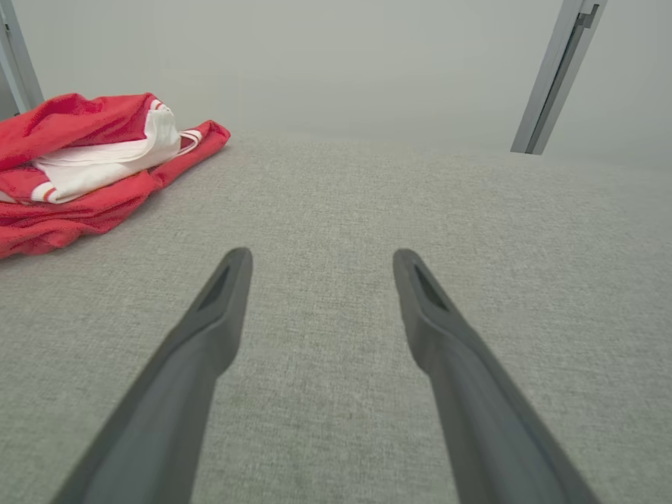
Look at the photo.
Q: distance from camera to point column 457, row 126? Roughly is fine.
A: About 69 centimetres.
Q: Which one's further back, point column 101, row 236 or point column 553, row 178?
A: Point column 553, row 178.
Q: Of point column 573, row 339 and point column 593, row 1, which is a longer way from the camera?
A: Point column 593, row 1.
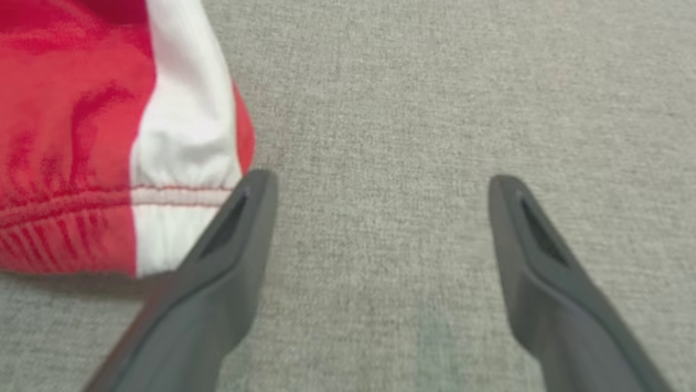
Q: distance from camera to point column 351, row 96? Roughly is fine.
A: About 18 centimetres.
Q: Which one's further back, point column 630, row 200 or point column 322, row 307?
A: Point column 630, row 200.
